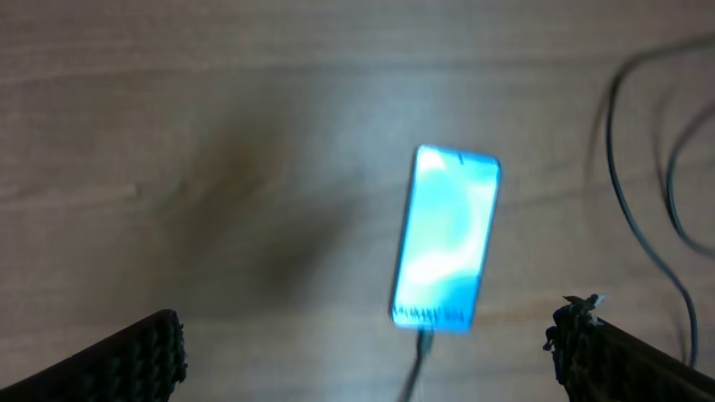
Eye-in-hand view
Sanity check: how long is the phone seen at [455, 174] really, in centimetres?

16.0cm

